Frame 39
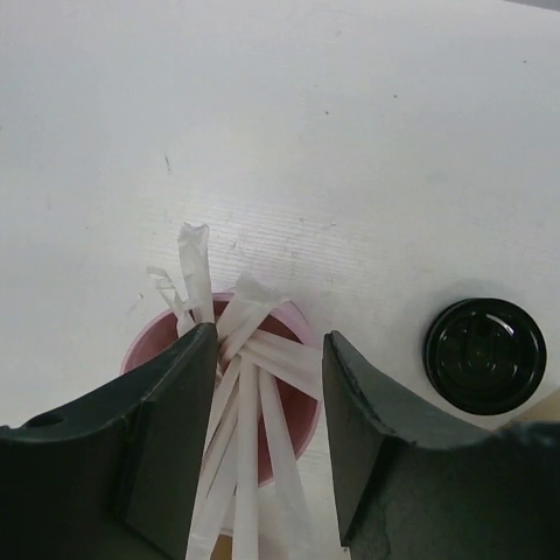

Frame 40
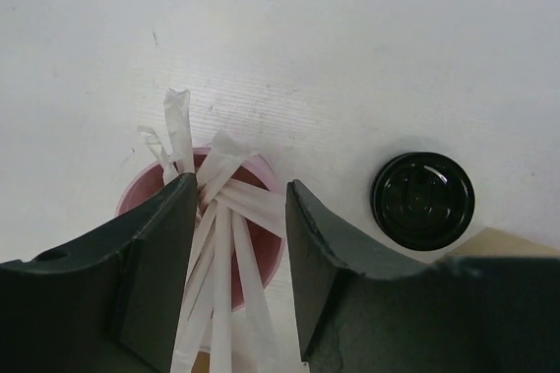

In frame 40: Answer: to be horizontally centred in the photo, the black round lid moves left.
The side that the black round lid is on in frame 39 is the right.
